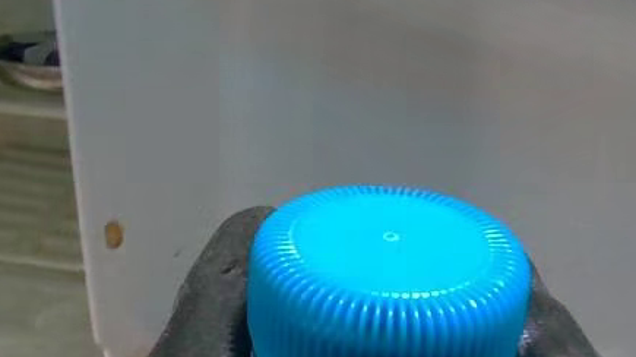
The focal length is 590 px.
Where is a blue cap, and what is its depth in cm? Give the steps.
Position in the image: (389, 293)
Endpoints: (247, 304), (522, 325)
Size in pixels = sqrt((522 - 247)**2 + (325 - 304)**2) = 276 px
Physical size ~ 3.0 cm
Depth = focal length * physical size / size in pixels = 590 * 3.0 / 276 = 6.4 cm
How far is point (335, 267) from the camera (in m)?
0.063
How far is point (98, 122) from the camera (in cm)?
24.9
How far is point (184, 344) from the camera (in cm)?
6.5
